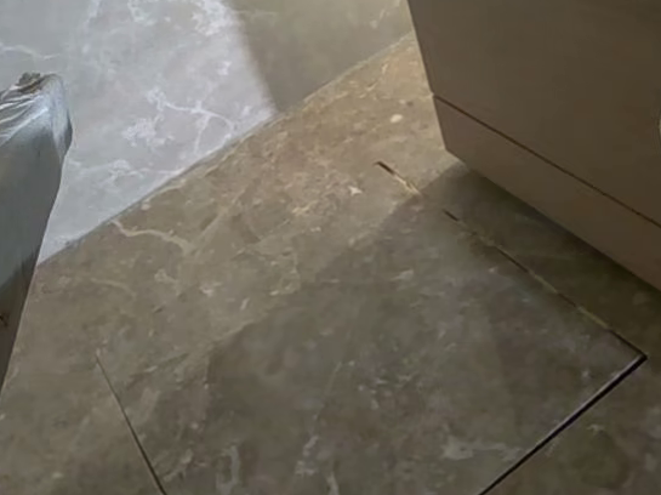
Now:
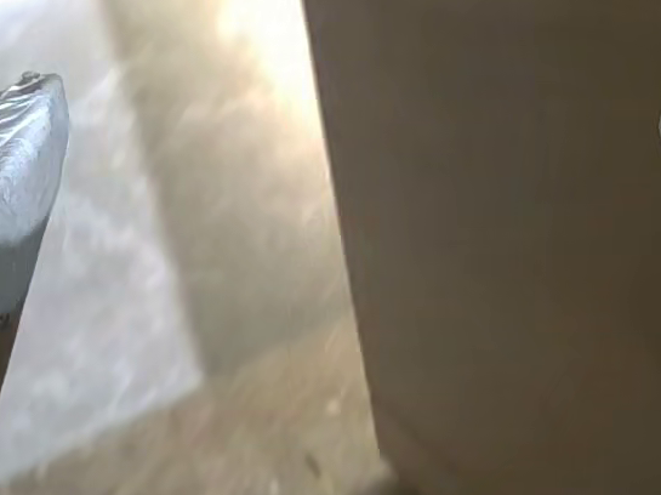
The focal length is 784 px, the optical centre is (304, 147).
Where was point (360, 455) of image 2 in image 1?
[428, 151]
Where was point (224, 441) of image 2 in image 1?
[303, 157]
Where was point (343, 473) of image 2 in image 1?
[414, 167]
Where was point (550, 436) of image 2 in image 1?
[604, 90]
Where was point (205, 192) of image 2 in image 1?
out of view
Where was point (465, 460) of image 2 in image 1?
[526, 132]
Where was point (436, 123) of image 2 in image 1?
out of view
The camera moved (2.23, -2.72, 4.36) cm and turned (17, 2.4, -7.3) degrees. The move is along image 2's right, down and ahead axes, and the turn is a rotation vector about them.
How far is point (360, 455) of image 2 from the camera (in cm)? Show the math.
Match in image 1: (428, 151)
Lens distortion: small
Corrected for the turn = (428, 151) rotated by (-17, -2.4, 7.3) degrees = (383, 404)
Shift in y = 404 − 455 = -51 px
Pixels from centre = 404 − 147 = 257 px
Depth = (focal length × move down − pixels from centre × move ahead) ÷ shift = (784 × (-2.72) − 257 × 4.36) ÷ (-51) = (-2132.48 − 1120.52) ÷ (-51) = -3253 ÷ (-51) = 63.8 cm
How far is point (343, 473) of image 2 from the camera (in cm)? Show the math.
Match in image 1: (414, 167)
Lens distortion: small
Corrected for the turn = (414, 167) rotated by (-17, -2.4, 7.3) degrees = (367, 420)
Shift in y = 420 − 473 = -53 px
Pixels from centre = 420 − 147 = 273 px
Depth = (focal length × move down − pixels from centre × move ahead) ÷ shift = (784 × (-2.72) − 273 × 4.36) ÷ (-53) = (-2132.48 − 1190.28) ÷ (-53) = -3322.76 ÷ (-53) = 62.7 cm
